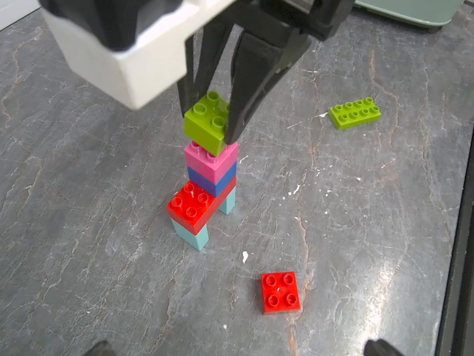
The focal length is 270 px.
Which way would a fan aimed from the small green brick at x=356, y=113 at the red lego brick at x=277, y=283 push the air, left or right as seen by the camera? left
If we keep only the pixel columns to the left of the small green brick at x=356, y=113's center, is the red lego brick at x=277, y=283's center kept? yes
Reading the image from its top edge downward, does the small green brick at x=356, y=113 come before the red lego brick at x=277, y=283? yes
Tearing strips off a print of this image starting at its bottom, which of the small green brick at x=356, y=113 or the red lego brick at x=277, y=283 is torn away first? the red lego brick
